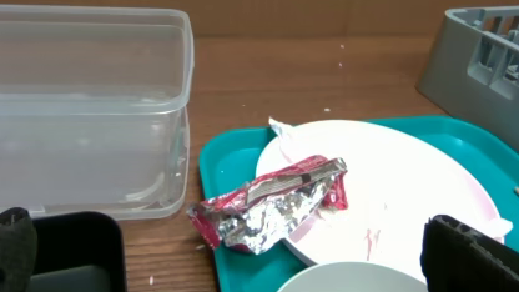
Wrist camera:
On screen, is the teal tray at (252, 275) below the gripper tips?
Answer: yes
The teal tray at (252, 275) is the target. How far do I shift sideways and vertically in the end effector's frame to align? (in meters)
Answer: 0.02 m right / 0.16 m down
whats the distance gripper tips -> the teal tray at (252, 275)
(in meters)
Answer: approx. 0.20 m
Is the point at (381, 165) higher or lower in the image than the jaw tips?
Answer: higher
